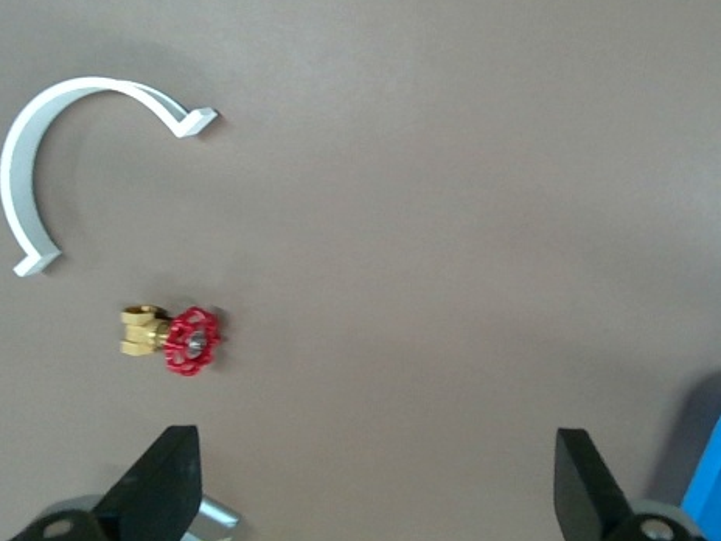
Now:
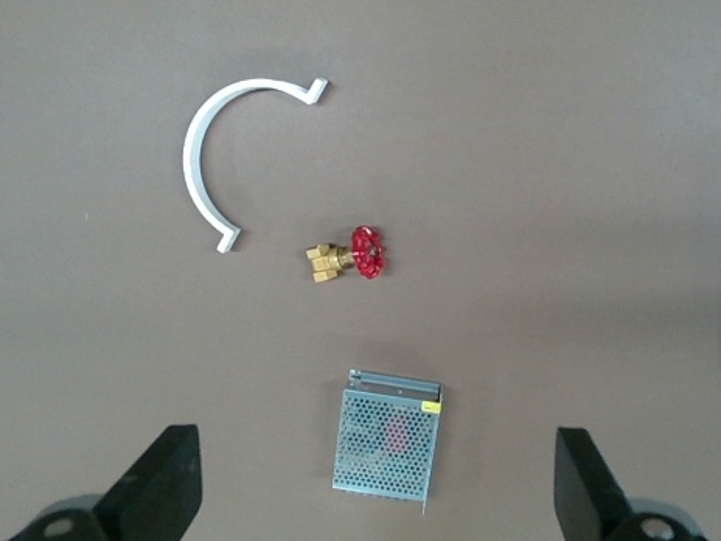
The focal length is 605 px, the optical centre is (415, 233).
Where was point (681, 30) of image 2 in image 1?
[677, 212]
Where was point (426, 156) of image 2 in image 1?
[310, 248]
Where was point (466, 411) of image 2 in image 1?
out of view
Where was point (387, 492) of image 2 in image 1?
out of view
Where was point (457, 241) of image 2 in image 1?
[314, 363]
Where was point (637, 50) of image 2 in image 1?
[614, 216]
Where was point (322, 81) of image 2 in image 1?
[206, 114]
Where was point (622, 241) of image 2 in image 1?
[512, 436]
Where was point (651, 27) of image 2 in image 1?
[642, 194]
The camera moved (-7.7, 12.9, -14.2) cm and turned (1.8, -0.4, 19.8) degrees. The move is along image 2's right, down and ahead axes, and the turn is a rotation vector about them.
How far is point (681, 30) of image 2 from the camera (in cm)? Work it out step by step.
Match in image 1: (677, 212)
Lens distortion: small
Without the rotation = (677, 212) rotated by (-1.8, 0.4, -19.8) degrees = (662, 142)
Disparity in y = 142 - 30 = 112 px
Pixels from centre = 142 - 233 = -91 px
Depth = (focal length * move down - pixels from centre * move ahead) / disparity = (605 * 12.9 - (-91) * (-14.2)) / 112 = (7804.5 - 1292.2) / 112 = 6512.3 / 112 = 58.1 cm
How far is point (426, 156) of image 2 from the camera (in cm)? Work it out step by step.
Match in image 1: (310, 248)
Lens distortion: small
Without the rotation = (310, 248) rotated by (-1.8, 0.4, -19.8) degrees = (329, 301)
Disparity in y = 301 - 156 = 145 px
Pixels from centre = 301 - 233 = 68 px
Depth = (focal length * move down - pixels from centre * move ahead) / disparity = (605 * 12.9 - 68 * (-14.2)) / 145 = (7804.5 - (-965.6)) / 145 = 8770.1 / 145 = 60.5 cm
